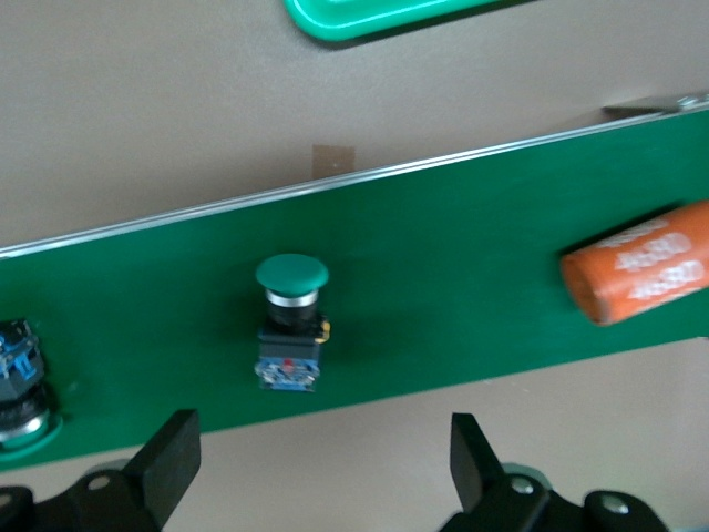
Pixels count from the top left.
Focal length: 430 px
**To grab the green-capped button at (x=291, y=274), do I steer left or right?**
left

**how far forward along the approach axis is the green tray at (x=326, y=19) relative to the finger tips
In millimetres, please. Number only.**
103

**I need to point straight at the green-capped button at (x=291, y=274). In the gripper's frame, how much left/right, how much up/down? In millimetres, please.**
25 to the left / 47 up

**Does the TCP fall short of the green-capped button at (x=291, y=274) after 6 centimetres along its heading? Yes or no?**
Yes

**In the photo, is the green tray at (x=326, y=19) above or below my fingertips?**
Above

